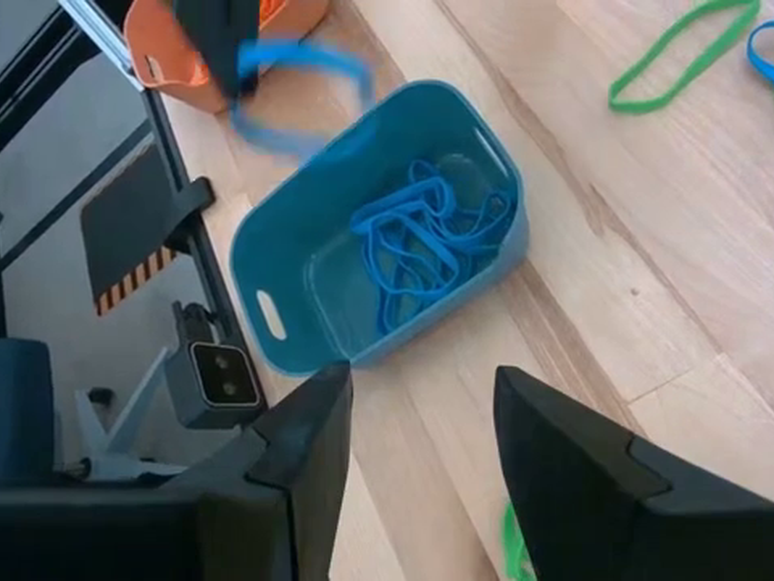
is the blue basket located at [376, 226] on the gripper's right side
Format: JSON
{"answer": false}
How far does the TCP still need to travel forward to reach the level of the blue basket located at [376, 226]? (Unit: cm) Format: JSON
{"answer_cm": 20}
